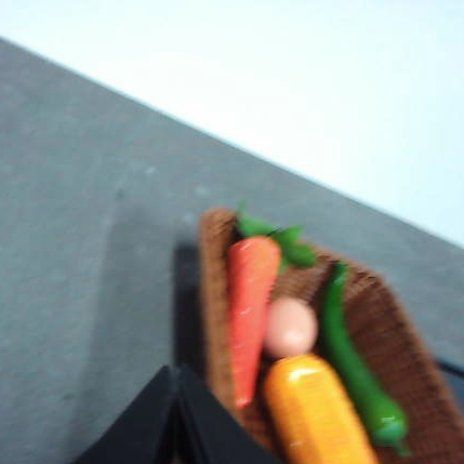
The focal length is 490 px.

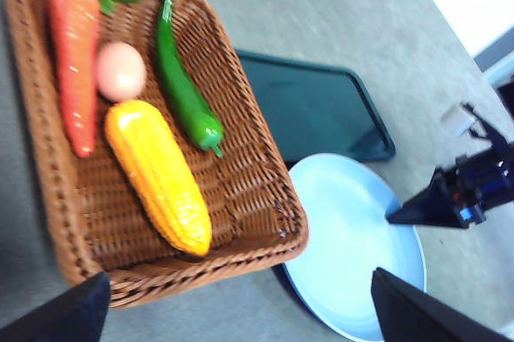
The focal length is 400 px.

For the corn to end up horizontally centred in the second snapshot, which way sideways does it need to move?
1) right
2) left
1
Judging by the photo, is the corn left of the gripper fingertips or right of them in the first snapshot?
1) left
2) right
2
